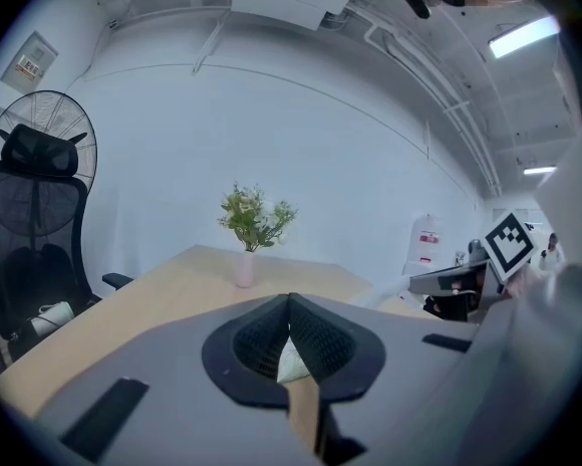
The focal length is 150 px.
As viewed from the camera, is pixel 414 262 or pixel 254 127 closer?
pixel 254 127

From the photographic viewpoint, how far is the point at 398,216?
1266mm

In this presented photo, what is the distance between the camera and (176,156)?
29.77 inches

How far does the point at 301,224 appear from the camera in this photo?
3.326 feet

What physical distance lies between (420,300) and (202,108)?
1364 millimetres

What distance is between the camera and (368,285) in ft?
2.403

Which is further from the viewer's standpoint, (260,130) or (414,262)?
(414,262)

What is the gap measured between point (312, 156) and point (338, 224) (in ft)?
1.737

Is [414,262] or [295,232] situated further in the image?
[414,262]

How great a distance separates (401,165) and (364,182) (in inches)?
23.10

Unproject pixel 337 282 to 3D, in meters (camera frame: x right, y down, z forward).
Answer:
(0.229, 0.247, 0.716)

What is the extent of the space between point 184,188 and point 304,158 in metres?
0.817

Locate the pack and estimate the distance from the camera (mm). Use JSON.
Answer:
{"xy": [290, 361], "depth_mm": 180}

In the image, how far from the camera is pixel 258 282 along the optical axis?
54.6 centimetres

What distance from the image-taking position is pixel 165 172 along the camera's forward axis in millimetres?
750

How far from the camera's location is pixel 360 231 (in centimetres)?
115.0

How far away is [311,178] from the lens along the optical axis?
99.8 cm

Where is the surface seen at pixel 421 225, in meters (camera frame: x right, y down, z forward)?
(1.326, -0.058, 1.259)
